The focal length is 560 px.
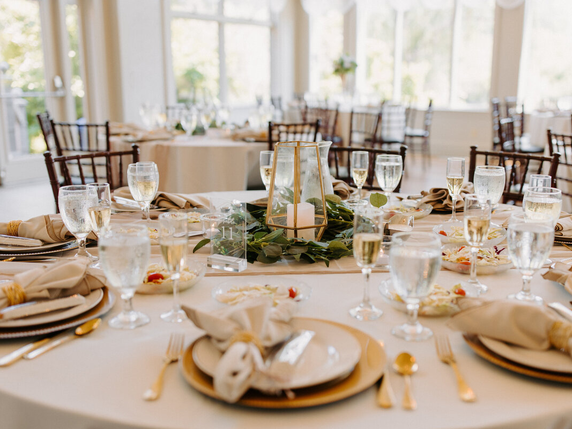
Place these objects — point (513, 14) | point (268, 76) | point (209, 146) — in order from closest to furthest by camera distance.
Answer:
point (209, 146), point (513, 14), point (268, 76)

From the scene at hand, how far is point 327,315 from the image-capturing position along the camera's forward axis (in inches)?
41.4

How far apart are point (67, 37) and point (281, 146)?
19.9ft

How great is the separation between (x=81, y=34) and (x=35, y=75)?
2.50 ft

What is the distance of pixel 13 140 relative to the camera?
6357 mm

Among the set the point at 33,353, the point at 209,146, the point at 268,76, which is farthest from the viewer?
the point at 268,76

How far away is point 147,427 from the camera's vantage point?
0.70 metres

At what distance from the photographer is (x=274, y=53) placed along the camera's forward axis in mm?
9552

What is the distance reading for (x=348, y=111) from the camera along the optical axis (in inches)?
279

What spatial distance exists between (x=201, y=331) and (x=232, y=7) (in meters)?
8.43

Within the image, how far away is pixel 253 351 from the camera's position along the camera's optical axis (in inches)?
29.6

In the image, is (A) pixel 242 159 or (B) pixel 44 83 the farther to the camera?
(B) pixel 44 83

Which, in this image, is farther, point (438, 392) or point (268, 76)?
point (268, 76)

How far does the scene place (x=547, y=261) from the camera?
133cm

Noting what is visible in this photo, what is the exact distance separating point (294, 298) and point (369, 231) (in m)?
0.20

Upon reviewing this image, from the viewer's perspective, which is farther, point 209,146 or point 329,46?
point 329,46

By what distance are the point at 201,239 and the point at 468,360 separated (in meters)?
0.83

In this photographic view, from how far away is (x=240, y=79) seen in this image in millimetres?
9037

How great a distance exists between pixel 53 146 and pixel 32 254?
5.26 metres

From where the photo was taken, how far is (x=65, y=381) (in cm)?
81

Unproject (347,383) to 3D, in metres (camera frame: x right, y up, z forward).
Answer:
(0.09, -0.24, 0.78)

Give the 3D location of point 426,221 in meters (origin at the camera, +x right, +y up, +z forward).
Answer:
(0.44, -0.02, 1.75)

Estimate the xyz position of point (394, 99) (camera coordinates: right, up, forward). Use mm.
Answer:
(1804, 1915, 9315)
